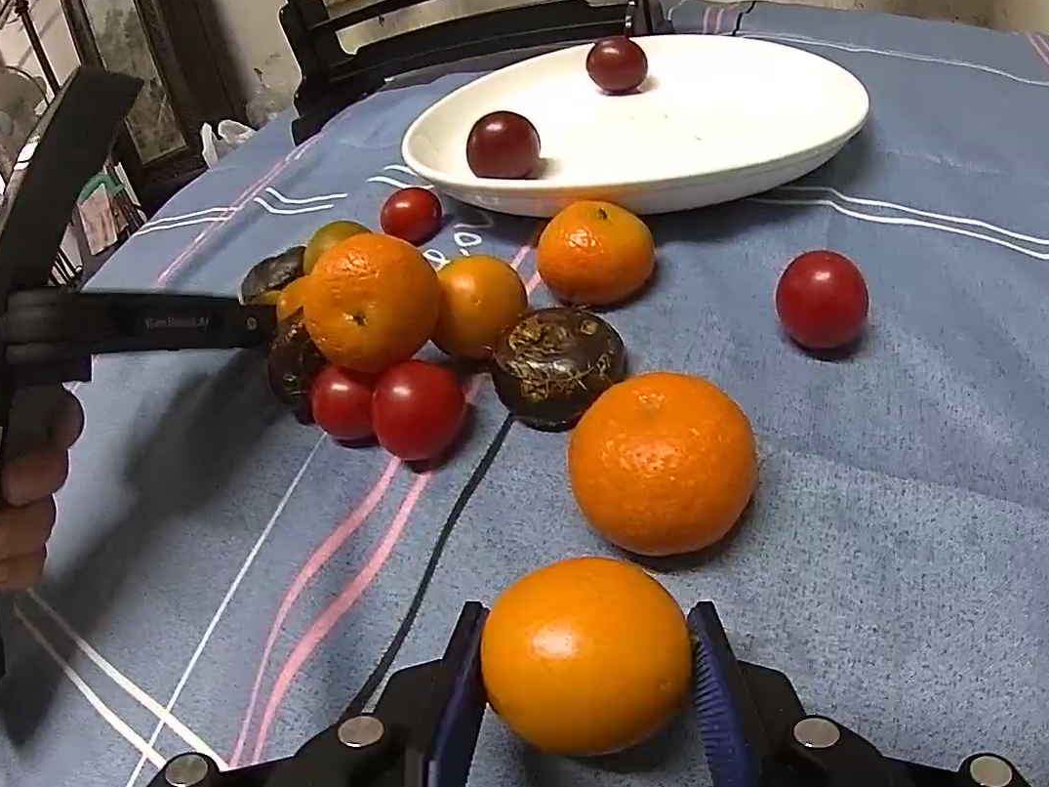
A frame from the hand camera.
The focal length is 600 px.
(1) How far does the camera sit from the white plate, in metres? Round it.
Solution: 0.30 metres
(2) Which object, the orange at (585, 649) or the red tomato at (823, 297), has more distance to the camera?
Solution: the red tomato
(3) Before I do anything, I need to know how wide the orange at (585, 649) is. Measure in metres. Round it.
Solution: 0.04 metres
